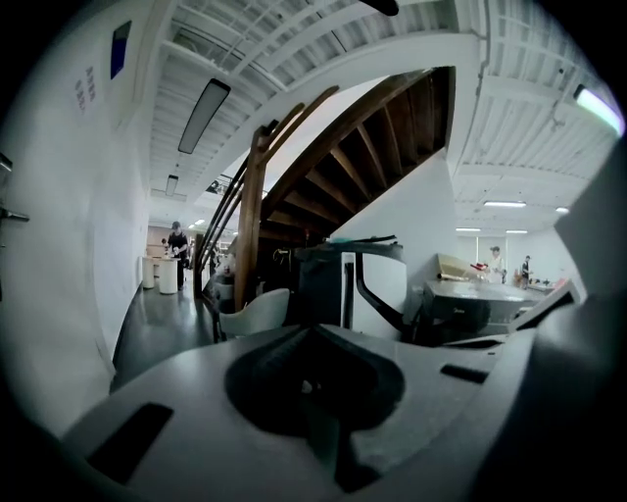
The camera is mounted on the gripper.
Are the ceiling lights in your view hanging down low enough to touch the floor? No, the lights are up by the ceiling.
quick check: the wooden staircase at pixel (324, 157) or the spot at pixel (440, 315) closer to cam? spot at pixel (440, 315)
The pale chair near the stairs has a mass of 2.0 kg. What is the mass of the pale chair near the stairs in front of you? The pale chair has a mass of 2.0 kg.
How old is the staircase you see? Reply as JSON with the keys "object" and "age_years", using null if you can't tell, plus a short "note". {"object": "staircase", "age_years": null, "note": "The photo doesn't show how old it is."}
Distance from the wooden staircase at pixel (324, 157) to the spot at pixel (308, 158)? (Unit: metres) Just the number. 0.14
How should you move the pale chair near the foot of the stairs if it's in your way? Grip it firmly by its back or seat edge and slide it slowly, keeping it clear of the stairs and the desk.
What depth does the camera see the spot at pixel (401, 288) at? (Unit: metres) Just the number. 0.72
